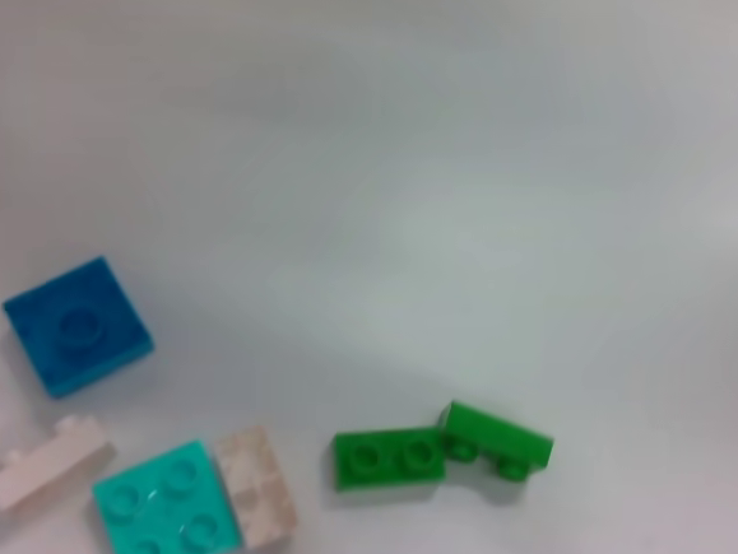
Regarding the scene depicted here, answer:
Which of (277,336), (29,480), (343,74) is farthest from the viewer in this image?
(343,74)

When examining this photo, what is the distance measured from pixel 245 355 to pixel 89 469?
54mm

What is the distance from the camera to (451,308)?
0.833 ft

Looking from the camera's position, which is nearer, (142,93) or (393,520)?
(393,520)

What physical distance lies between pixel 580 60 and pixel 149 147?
0.538 ft

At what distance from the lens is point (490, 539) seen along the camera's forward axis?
22.8 centimetres

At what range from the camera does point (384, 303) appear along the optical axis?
9.92 inches

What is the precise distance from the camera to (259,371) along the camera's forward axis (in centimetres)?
23.9

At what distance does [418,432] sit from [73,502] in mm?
99

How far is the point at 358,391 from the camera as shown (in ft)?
0.787

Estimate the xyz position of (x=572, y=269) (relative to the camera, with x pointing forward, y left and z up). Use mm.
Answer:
(265, -69, 3)

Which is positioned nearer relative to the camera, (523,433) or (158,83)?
(523,433)

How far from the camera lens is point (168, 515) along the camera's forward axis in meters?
0.210

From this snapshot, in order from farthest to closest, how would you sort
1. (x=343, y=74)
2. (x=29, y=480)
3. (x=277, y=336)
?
(x=343, y=74)
(x=277, y=336)
(x=29, y=480)

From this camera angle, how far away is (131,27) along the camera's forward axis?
281mm

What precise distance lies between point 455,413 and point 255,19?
0.164 metres

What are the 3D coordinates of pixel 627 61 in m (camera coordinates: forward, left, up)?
(0.302, -0.100, 0.083)

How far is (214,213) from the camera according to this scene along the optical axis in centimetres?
25.7

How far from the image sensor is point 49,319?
0.744 feet

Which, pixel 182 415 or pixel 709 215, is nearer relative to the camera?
pixel 182 415

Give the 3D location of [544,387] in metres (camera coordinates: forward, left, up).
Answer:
(0.248, -0.056, -0.035)

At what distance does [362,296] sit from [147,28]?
12.7 cm

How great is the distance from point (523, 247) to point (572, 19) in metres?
0.103
